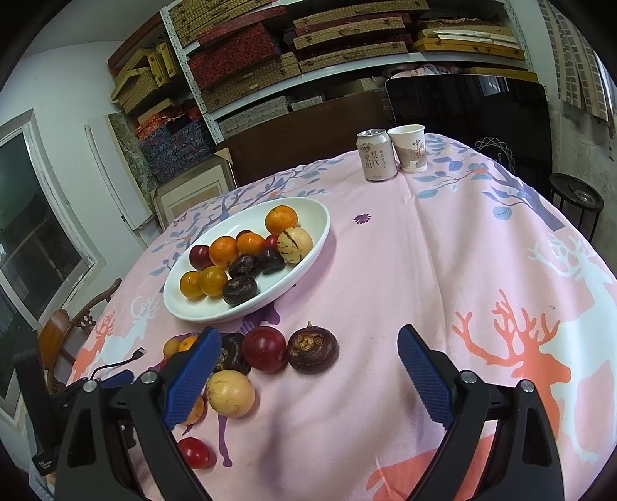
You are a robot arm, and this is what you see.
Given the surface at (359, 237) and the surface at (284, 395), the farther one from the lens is the surface at (359, 237).
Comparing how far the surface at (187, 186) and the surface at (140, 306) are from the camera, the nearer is the surface at (140, 306).
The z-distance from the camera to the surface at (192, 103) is 131 centimeters.
